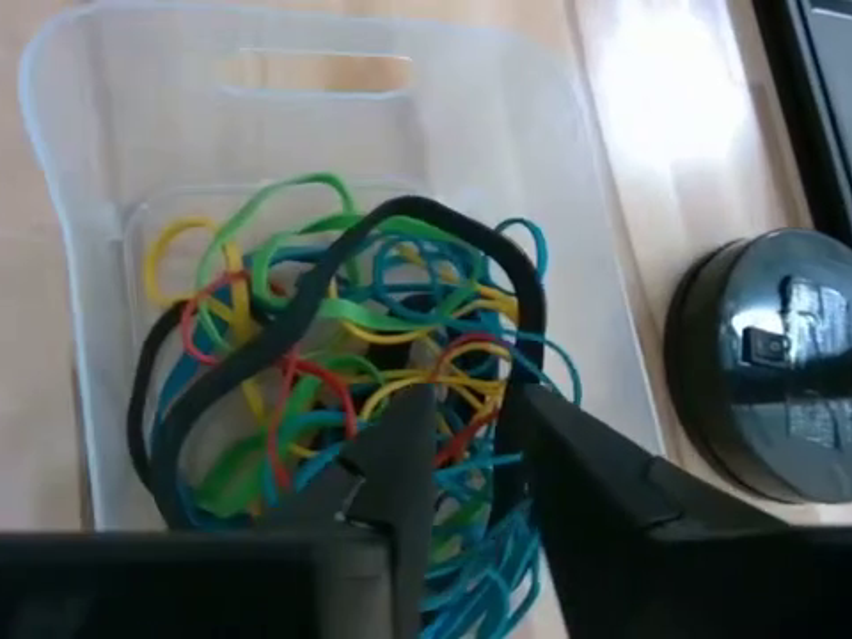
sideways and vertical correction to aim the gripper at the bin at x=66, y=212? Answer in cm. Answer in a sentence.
Shift 13.0 cm left and 2.3 cm up.
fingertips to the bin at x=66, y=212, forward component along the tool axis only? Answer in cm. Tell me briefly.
Roughly 8.9 cm ahead of the tips.
